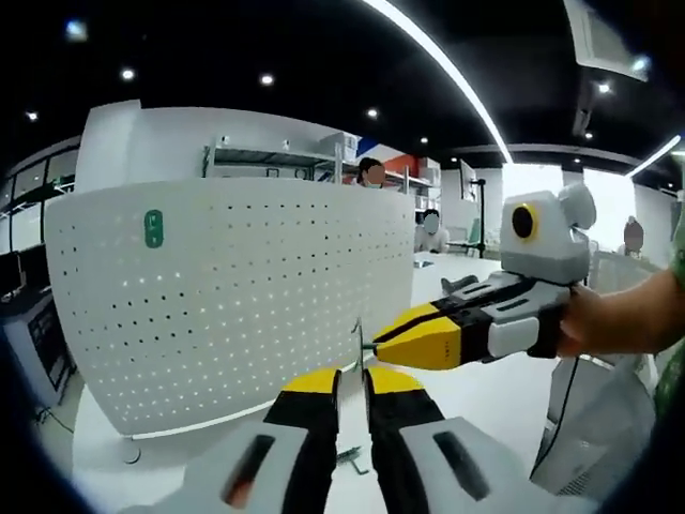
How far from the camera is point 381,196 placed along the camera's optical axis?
445 millimetres

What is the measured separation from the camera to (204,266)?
0.245 m

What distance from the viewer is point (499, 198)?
4.353 m

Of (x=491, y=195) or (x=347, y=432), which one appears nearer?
(x=347, y=432)

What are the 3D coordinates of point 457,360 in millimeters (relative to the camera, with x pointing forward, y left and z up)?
(109, -62, -55)

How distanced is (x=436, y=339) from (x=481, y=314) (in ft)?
0.109

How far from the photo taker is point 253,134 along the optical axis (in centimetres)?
236.2

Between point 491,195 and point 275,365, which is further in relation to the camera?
point 491,195

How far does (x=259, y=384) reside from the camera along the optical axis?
314mm

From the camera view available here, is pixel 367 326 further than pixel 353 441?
Yes

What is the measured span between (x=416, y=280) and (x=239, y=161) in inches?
90.15

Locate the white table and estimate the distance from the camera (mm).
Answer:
(502, 396), 302 mm

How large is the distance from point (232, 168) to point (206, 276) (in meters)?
2.612

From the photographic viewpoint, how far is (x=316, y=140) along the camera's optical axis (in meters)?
3.014

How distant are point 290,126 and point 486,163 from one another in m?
4.666

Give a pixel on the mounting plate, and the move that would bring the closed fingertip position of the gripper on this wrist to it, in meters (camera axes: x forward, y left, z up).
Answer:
(234, 290), offset (0.153, 0.149, 0.012)

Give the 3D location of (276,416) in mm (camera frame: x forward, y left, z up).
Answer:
(61, 24, -52)

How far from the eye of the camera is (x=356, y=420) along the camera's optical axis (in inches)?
12.08

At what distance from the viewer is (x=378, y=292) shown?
0.482 meters
